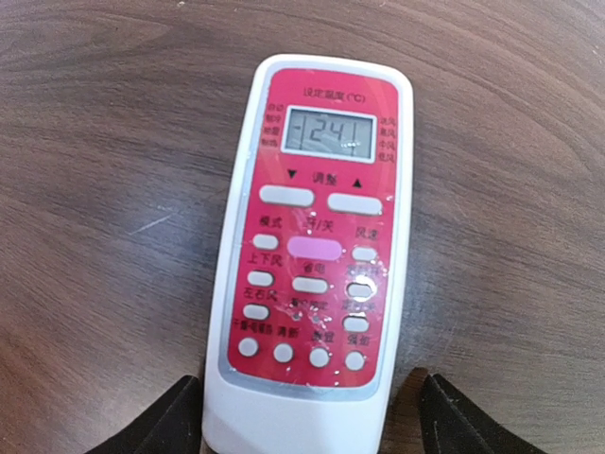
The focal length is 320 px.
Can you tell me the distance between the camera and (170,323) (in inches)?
3.91

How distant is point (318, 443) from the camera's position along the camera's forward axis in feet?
0.255

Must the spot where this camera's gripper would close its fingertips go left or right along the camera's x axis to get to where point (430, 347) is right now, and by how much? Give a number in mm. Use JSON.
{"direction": "right", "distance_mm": 40}

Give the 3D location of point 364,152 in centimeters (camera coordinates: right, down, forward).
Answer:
(1.7, -2.1, 9.2)

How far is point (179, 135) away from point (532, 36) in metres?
0.185

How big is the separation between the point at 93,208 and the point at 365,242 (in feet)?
0.333

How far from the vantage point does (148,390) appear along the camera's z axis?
0.311 feet

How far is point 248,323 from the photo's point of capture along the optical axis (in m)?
0.084

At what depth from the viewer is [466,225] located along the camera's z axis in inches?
4.16

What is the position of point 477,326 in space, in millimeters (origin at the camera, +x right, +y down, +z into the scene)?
(61, 36, 100)

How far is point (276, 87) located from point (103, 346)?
0.364 ft

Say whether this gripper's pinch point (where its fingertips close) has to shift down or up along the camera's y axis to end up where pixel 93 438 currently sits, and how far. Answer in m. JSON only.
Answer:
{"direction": "down", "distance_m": 0.032}

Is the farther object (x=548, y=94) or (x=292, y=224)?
(x=548, y=94)

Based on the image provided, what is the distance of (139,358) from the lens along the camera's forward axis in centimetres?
9.7

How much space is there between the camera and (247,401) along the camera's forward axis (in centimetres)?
8.0

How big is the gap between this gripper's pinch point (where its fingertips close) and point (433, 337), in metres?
0.045

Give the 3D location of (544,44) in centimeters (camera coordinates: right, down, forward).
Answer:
(13.1, -9.9, 12.3)

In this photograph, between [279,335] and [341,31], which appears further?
[341,31]

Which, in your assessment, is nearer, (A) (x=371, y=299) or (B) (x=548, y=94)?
(A) (x=371, y=299)

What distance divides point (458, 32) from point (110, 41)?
0.555ft

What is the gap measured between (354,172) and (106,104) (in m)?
0.109

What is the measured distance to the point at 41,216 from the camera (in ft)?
0.345

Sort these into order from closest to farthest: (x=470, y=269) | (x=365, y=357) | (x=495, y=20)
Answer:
1. (x=365, y=357)
2. (x=470, y=269)
3. (x=495, y=20)

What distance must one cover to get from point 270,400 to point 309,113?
0.278 ft

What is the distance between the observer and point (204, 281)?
0.102 m

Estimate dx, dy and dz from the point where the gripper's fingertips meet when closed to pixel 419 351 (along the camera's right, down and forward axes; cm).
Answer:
(3.6, -1.2, 0.6)

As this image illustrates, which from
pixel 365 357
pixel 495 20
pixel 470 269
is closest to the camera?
pixel 365 357
